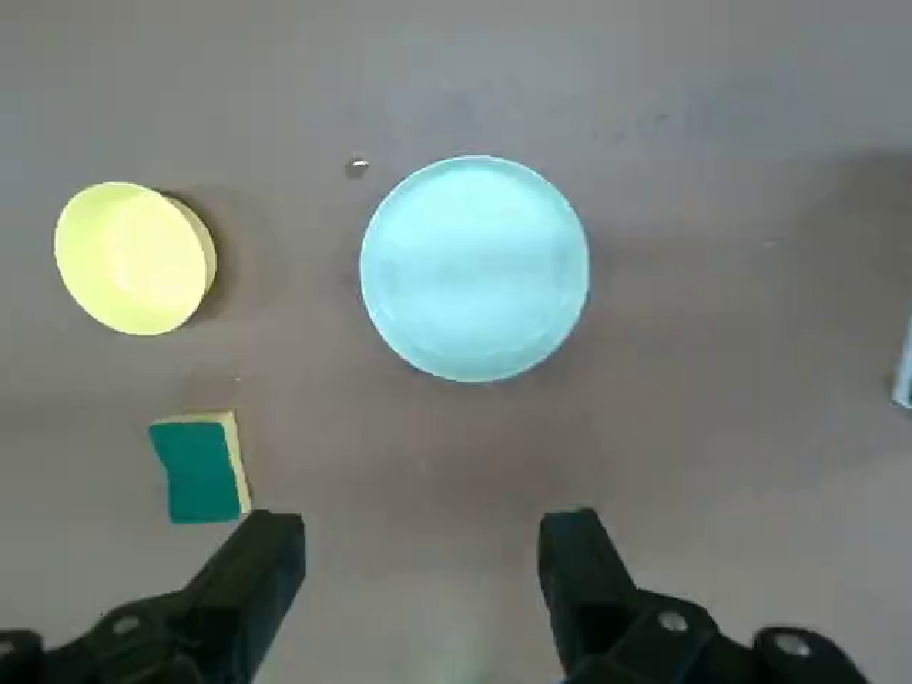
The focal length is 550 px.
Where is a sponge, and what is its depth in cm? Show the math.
Location: (200, 466)
Edge pixels: (165, 475), (241, 461)
Span in pixels = sqrt((241 - 165)^2 + (475 - 461)^2) = 77 px
Physical span: about 7.1 cm
Distance from the camera = focal length * physical span / span in pixels = 550 * 7.1 / 77 = 50.7 cm
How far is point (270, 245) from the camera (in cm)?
46.1
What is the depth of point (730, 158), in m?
0.43
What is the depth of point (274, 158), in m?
0.44
